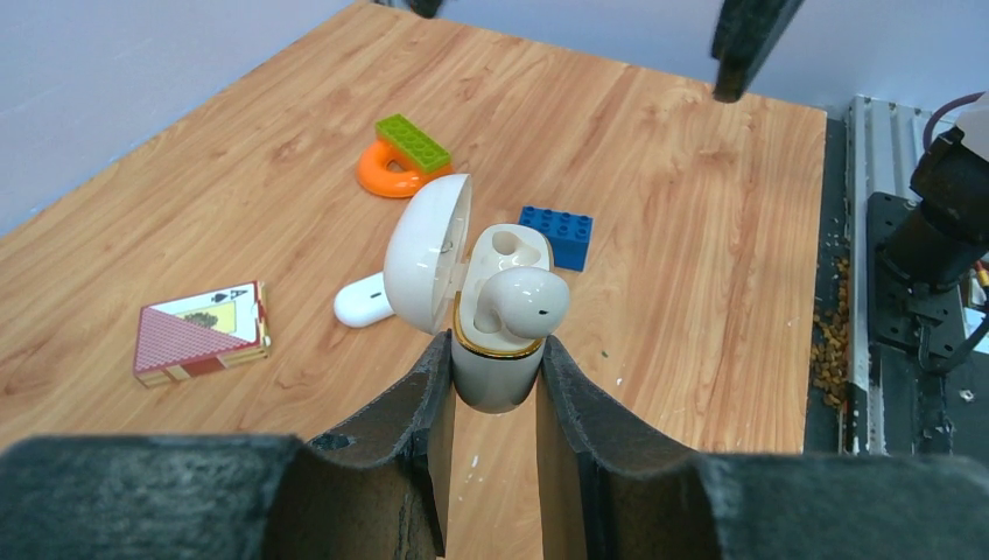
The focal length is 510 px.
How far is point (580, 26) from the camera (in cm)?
73.6
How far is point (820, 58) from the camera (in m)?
0.648
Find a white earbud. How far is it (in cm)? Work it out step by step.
Location: (524, 298)
Edge pixels: (478, 295), (567, 309)
Span in the image = sqrt((567 - 478)^2 + (309 - 295)^2) = 90 px
Actual span: about 1.9 cm
Distance = focal length * actual span / span in the image = 510 * 1.9 / 90 = 10.8 cm
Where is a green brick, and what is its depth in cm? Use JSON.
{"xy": [400, 133], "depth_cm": 52.9}
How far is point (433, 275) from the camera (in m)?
0.103
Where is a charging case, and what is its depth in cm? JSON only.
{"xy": [437, 277], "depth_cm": 10.4}
